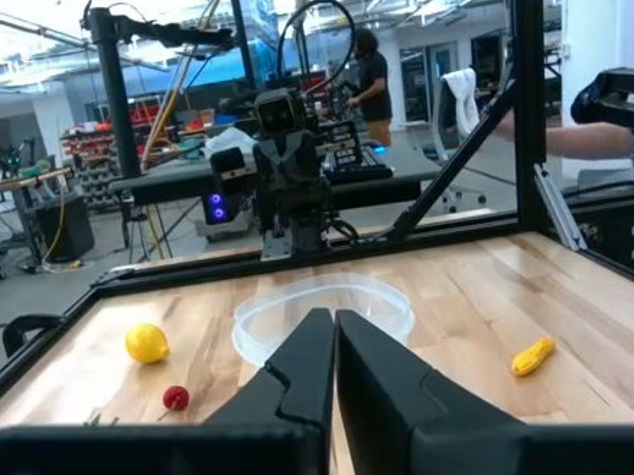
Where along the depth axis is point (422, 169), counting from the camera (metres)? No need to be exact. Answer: Roughly 1.07 metres.
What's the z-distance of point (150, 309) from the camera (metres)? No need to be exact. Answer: Roughly 0.66 metres.
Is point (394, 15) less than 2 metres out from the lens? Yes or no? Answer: No.
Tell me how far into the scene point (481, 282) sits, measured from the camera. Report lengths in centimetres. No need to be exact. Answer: Roughly 57 centimetres.
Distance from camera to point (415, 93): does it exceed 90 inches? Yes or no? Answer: Yes.
